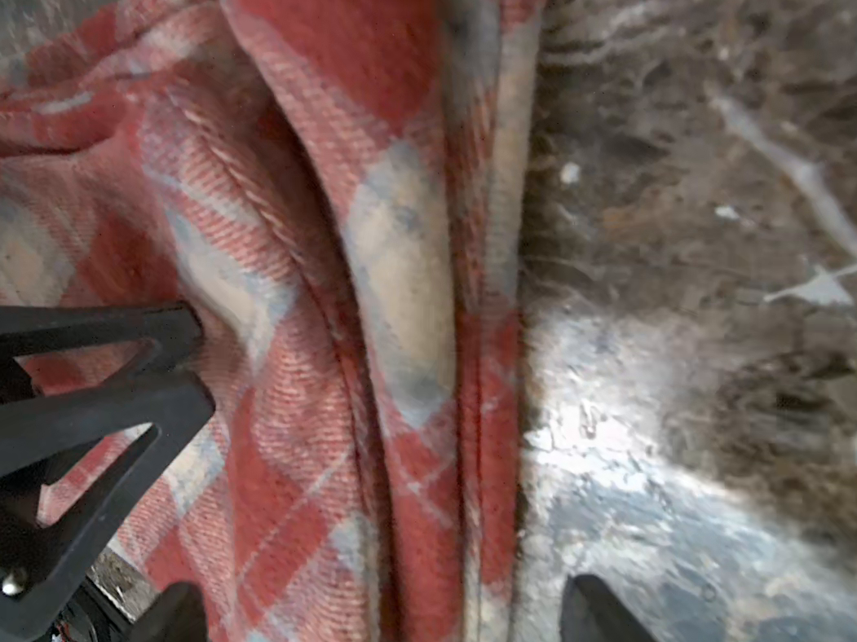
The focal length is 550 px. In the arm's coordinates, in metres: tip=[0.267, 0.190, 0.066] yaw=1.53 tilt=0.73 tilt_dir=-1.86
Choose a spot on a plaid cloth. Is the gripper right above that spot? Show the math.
Plaid cloth: at (257, 148)
Going straight down, the gripper lands at: (499, 488)
Error right in the image ≈ -0.051 m
Error up in the image ≈ 0.069 m
Image right, in the arm's axes = (cos(yaw), sin(yaw)) = (cos(1.53), sin(1.53)) = (0.041, 0.999)
Image up, in the arm's axes = (-sin(yaw), cos(yaw)) = (-0.999, 0.041)
Move = error right × image right + error up × image up = -0.051 × (0.041, 0.999) + 0.069 × (-0.999, 0.041) = (-0.071, -0.048) m
New position = tip + move = (0.267, 0.190) + (-0.071, -0.048) = (0.196, 0.142) m
Length of the move = √((-0.071)² + (-0.048)²) = 0.086 m
Lined up (within 0.02 m)? 0.086 ≥ 0.02, so no
